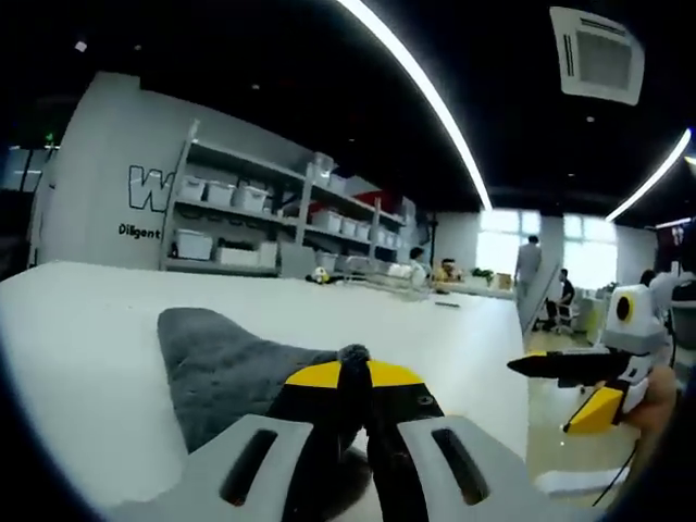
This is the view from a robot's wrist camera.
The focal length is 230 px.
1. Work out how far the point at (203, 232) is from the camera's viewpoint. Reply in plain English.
The depth of the point at (203, 232) is 2.31 meters.
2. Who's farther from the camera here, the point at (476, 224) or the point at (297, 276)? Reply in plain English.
Comparing the point at (476, 224) with the point at (297, 276), the object at greater depth is the point at (476, 224).
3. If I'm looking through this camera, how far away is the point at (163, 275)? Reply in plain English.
The point at (163, 275) is at a depth of 0.69 meters.
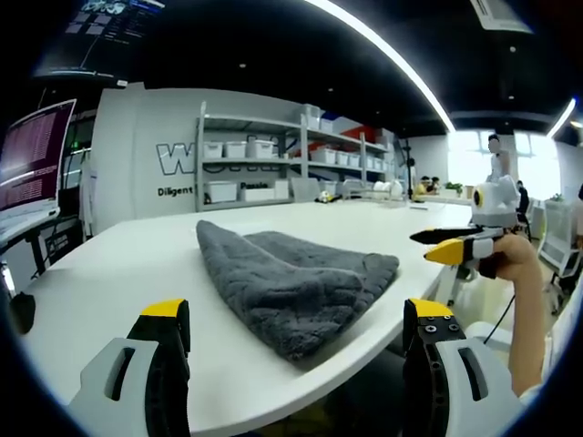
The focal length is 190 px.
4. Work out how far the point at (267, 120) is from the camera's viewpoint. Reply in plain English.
The depth of the point at (267, 120) is 2.48 meters.
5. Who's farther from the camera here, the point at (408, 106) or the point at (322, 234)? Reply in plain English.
Comparing the point at (408, 106) with the point at (322, 234), the object at greater depth is the point at (408, 106).
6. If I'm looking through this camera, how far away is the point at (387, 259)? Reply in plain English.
The point at (387, 259) is at a depth of 0.27 meters.
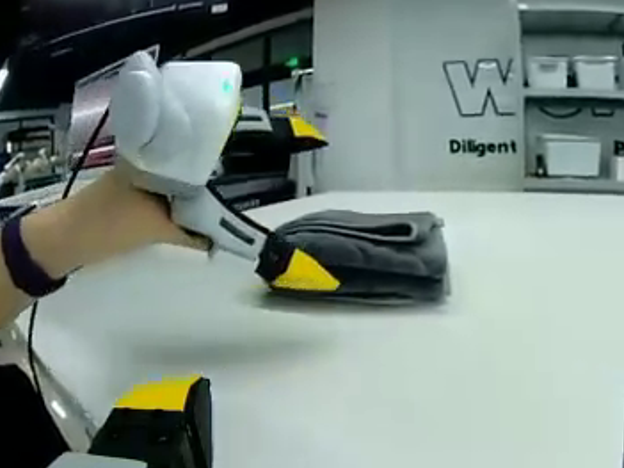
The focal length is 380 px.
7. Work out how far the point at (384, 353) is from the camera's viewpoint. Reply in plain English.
The depth of the point at (384, 353) is 0.25 meters.
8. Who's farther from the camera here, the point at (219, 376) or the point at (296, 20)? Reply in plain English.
Comparing the point at (219, 376) with the point at (296, 20), the object at greater depth is the point at (296, 20).
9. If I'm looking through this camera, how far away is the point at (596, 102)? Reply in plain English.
The point at (596, 102) is at a depth of 2.02 meters.
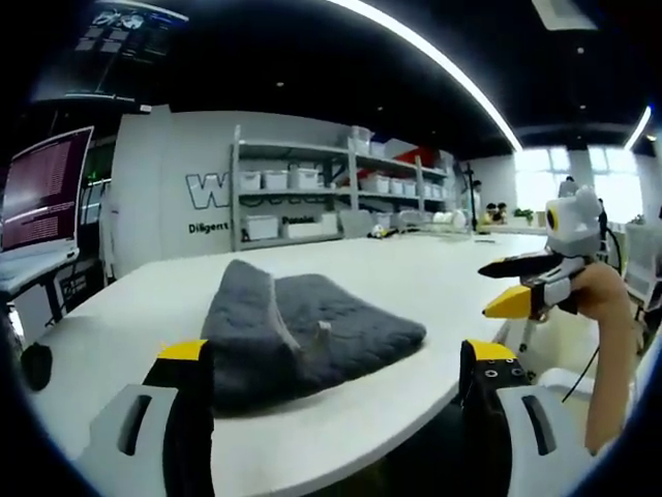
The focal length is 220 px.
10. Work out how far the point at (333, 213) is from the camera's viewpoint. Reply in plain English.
The depth of the point at (333, 213) is 2.92 meters.
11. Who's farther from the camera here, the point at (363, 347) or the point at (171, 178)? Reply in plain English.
Comparing the point at (363, 347) with the point at (171, 178), the object at greater depth is the point at (171, 178).
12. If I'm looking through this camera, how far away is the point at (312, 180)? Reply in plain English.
The point at (312, 180) is at a depth of 2.57 meters.
